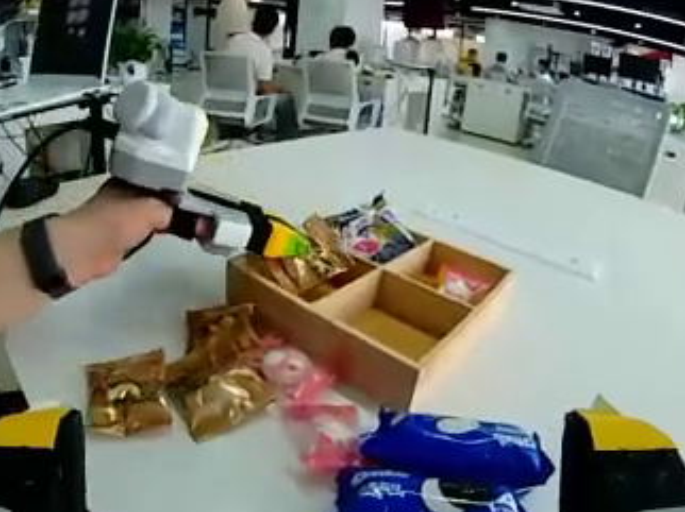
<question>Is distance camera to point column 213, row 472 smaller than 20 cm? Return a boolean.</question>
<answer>false</answer>
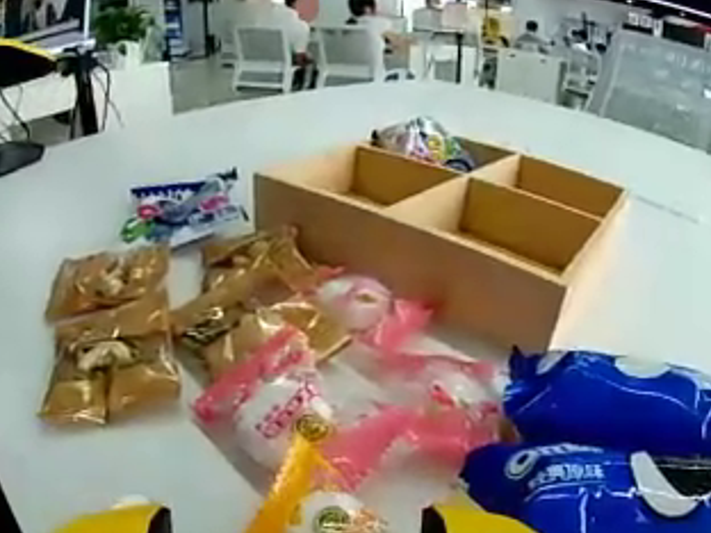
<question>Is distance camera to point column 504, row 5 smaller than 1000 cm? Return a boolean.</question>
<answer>true</answer>
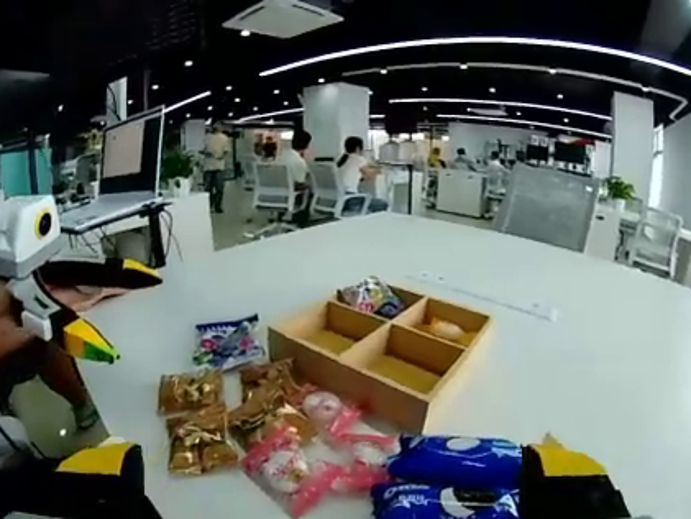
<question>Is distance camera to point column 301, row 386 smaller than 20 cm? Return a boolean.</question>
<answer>false</answer>
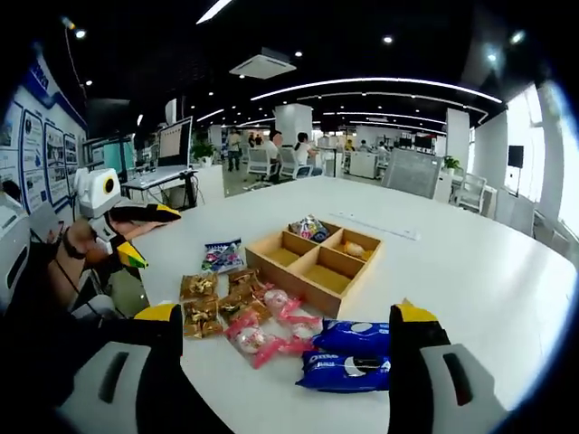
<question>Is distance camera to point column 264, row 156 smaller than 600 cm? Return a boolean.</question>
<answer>true</answer>
